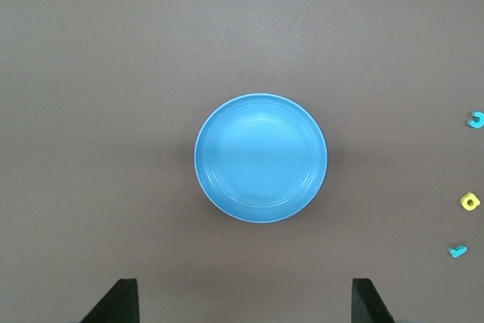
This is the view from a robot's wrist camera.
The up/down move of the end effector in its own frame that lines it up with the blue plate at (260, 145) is 3.3 cm up.
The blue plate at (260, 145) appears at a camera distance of 55.7 cm.
